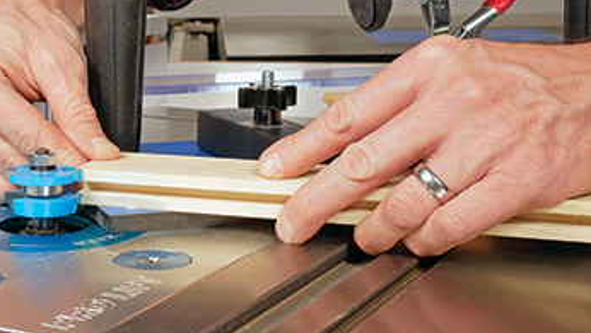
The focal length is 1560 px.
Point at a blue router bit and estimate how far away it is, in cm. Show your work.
Location: (43, 192)
Edges: (40, 149), (46, 233)
Span in pixels = sqrt((46 - 40)**2 + (233 - 149)**2) = 84 px
True span ~ 5.0 cm
Depth = focal length * true span / span in pixels = 1560 * 5.0 / 84 = 92.9 cm
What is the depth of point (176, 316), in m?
0.80
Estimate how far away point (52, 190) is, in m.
0.92
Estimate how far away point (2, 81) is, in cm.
100.9
